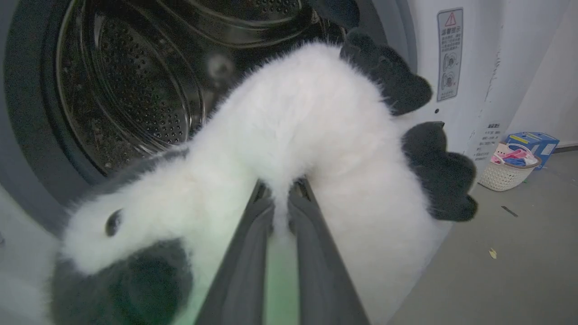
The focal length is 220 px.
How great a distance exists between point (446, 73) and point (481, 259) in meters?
0.767

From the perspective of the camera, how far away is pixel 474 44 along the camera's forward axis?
0.629ft

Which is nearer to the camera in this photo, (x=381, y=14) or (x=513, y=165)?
(x=381, y=14)

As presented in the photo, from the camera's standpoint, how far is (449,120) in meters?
0.232

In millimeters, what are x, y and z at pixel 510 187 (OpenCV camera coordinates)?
(1055, 148, 976)

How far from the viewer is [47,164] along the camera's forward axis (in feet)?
0.529

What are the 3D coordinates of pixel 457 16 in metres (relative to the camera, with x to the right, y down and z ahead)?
(0.146, -0.118, 0.178)

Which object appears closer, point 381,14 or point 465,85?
point 381,14

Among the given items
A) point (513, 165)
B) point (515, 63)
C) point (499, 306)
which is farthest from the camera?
point (513, 165)

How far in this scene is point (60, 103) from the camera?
0.189m

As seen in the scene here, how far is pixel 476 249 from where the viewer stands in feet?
2.270

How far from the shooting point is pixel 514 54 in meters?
0.190

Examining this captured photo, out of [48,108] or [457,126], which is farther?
[457,126]

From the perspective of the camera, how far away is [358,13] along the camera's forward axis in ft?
0.595

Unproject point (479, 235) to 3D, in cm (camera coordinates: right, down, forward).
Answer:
(68.4, 28.2, 74.5)

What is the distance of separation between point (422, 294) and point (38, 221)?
748 mm

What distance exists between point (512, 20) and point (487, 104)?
7.6 cm

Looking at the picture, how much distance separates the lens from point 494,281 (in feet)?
1.950

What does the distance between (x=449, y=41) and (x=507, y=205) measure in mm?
1127

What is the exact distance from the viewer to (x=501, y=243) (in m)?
0.716

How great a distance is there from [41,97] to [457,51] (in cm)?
35.7

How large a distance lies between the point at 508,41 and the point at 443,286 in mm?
651

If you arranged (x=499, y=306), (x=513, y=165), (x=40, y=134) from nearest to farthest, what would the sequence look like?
1. (x=40, y=134)
2. (x=499, y=306)
3. (x=513, y=165)
